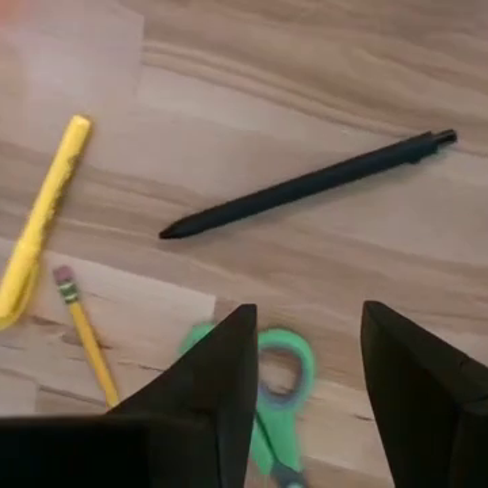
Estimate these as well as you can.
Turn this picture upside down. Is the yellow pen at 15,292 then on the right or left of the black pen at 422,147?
Right
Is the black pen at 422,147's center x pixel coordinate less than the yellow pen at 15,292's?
No
